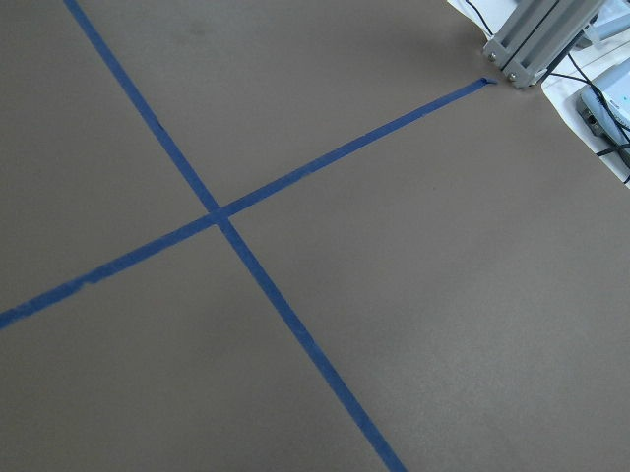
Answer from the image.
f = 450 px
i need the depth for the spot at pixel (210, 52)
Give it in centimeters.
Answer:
approximately 42.1cm
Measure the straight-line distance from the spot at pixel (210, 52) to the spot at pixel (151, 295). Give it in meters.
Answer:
approximately 0.239m
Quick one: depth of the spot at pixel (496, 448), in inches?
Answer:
approximately 12.8in
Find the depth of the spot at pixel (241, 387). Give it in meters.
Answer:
approximately 0.298m
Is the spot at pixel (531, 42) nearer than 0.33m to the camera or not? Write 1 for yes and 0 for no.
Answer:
0
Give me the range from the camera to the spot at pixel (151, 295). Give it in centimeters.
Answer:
approximately 30.9cm
